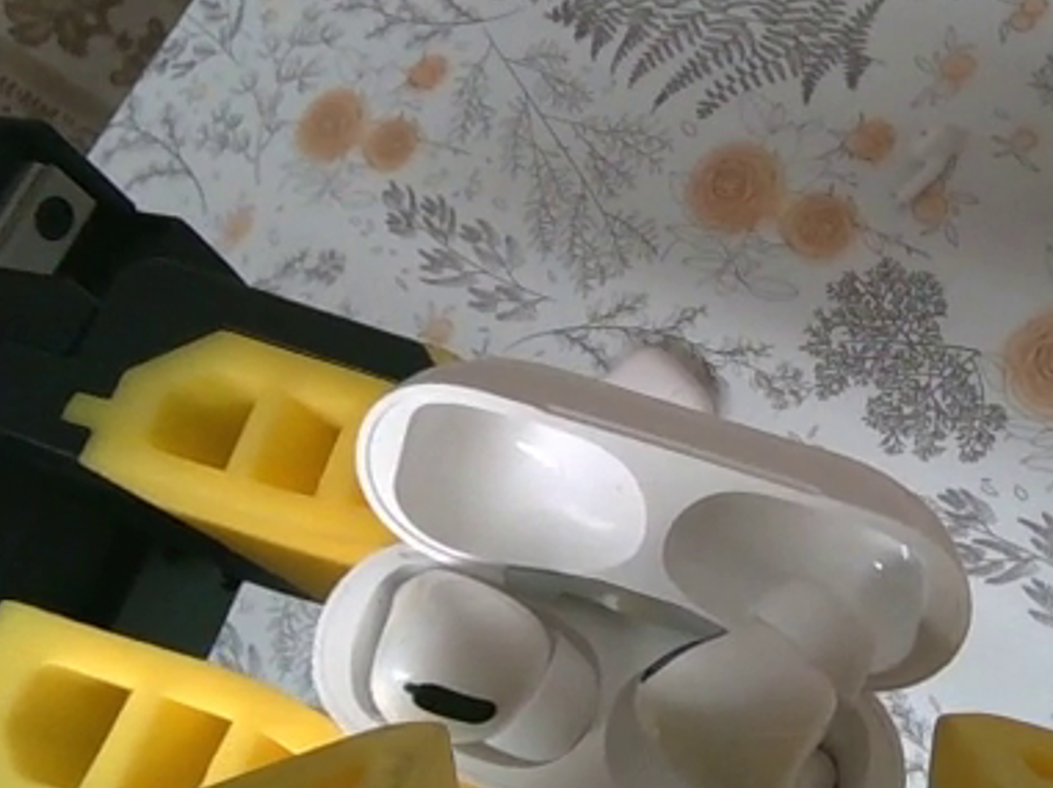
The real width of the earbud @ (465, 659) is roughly 0.014 meters.
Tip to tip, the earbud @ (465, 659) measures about 0.021 meters.
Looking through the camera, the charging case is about 0.101 meters away.
